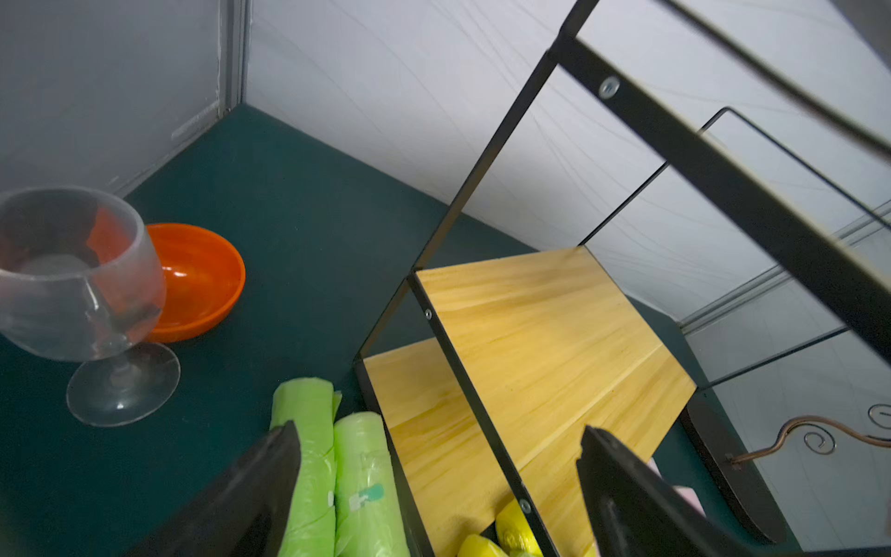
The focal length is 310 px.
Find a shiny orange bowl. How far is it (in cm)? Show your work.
Location: (202, 262)
Edges: (195, 336), (196, 226)
Span in pixels = √((196 - 195)² + (336 - 226)²) = 110 px
True span ≈ 10.6 cm
Distance = focal length × true span / span in pixels = 310 × 10.6 / 110 = 29.9 cm
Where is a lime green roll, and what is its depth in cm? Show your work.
Location: (369, 519)
Edges: (336, 484), (394, 484)
Span in pixels = 394 - 336 = 58 px
True span ≈ 4.9 cm
Distance = focal length × true span / span in pixels = 310 × 4.9 / 58 = 26.2 cm
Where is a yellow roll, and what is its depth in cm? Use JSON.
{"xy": [512, 527], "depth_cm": 30.7}
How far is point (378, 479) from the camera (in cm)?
26.4
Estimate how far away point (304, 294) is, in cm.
38.6
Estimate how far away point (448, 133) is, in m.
0.584
